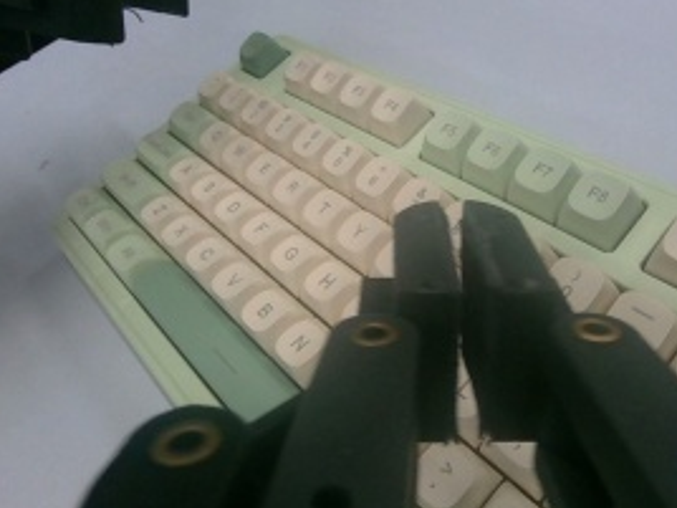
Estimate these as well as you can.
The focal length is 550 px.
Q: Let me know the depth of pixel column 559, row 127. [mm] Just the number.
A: 216
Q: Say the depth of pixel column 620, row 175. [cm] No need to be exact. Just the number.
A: 16
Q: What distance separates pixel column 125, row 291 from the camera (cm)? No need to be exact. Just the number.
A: 21
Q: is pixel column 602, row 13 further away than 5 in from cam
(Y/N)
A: Y.
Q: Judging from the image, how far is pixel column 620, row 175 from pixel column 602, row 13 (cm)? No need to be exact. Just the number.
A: 14
